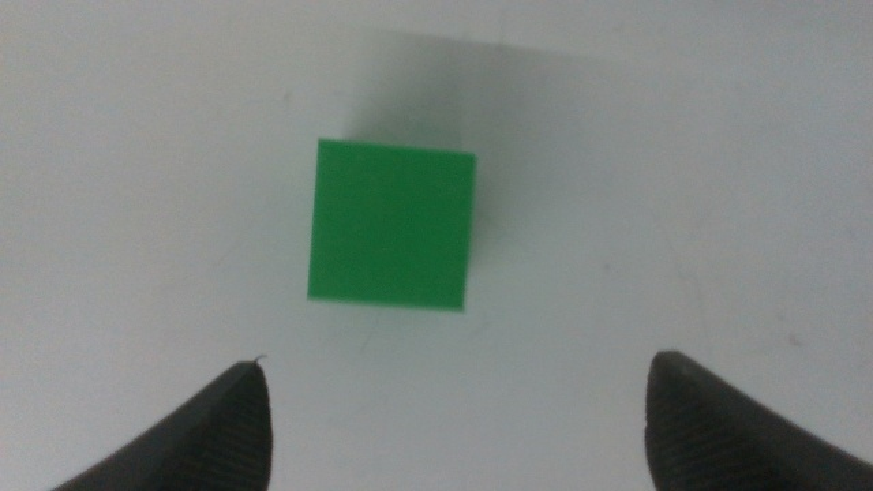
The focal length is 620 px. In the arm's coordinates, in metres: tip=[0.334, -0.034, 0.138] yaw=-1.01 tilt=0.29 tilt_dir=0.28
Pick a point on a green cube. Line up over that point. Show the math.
Green cube: pixel (390, 224)
Where the gripper would land: (434, 315)
Offset right in the image ≈ -0.012 m
Offset up in the image ≈ 0.029 m
Image right, in the arm's axes = (cos(yaw), sin(yaw)) = (cos(-1.01), sin(-1.01)) = (0.532, -0.847)
Image up, in the arm's axes = (-sin(yaw), cos(yaw)) = (0.847, 0.532)
Move = offset right × image right + offset up × image up = -0.012 × (0.532, -0.847) + 0.029 × (0.847, 0.532) = (0.018, 0.026) m
Goal = tip + move = (0.334, -0.034) + (0.018, 0.026) = (0.352, -0.008) m
Distance to move = √(0.018² + 0.026²) = 0.032 m
Lined up before the move (within 0.02 m)? 0.032 ≥ 0.02, so no
